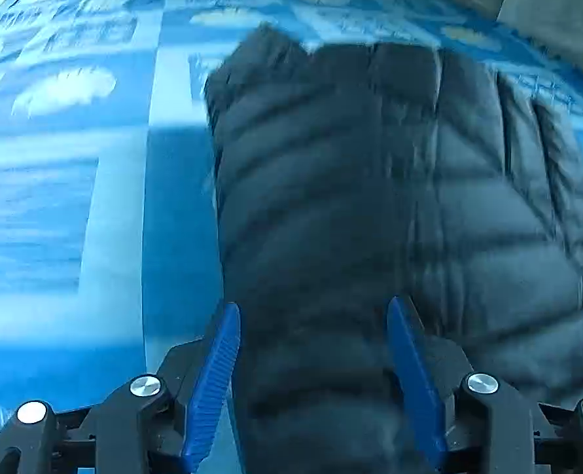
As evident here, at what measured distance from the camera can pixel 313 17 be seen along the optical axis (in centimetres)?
65.5

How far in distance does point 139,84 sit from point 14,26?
0.486m

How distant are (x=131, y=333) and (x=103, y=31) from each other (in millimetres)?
566

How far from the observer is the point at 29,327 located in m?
0.216

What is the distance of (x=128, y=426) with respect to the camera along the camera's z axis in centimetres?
6.4

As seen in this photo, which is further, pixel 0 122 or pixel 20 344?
pixel 0 122

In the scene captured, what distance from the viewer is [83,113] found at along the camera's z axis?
1.247ft

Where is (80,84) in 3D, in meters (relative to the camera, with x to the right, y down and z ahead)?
(-0.267, -0.185, 0.427)

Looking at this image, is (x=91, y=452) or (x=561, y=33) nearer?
(x=91, y=452)

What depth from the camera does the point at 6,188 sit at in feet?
0.952

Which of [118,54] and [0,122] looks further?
[118,54]

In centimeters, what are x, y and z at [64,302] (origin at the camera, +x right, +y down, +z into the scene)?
(-15.1, 4.5, 23.5)

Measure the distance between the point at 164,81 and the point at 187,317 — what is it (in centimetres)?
32.0

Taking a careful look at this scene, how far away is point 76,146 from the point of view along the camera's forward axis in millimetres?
342

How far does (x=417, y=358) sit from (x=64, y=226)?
282mm

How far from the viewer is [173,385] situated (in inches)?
3.10

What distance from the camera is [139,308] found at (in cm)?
24.5

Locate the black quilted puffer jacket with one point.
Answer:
[375, 196]
